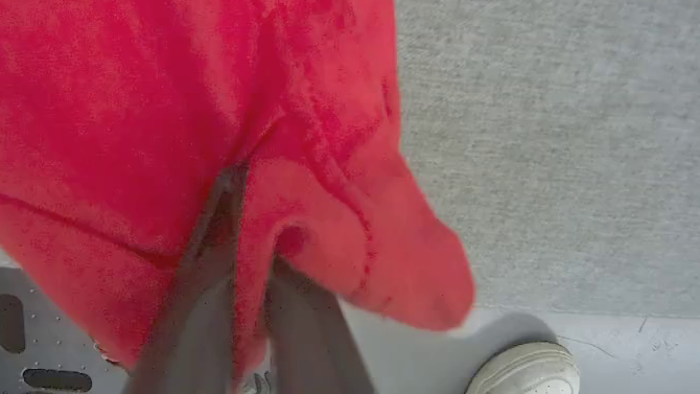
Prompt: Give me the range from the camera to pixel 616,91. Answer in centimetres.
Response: 13.6 centimetres

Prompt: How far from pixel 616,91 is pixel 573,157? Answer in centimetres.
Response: 1.9 centimetres

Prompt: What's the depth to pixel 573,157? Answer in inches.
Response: 5.7 inches

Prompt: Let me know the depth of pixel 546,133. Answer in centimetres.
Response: 13.8 centimetres

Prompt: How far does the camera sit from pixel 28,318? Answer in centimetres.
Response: 37.1 centimetres

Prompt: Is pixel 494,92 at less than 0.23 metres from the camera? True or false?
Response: true

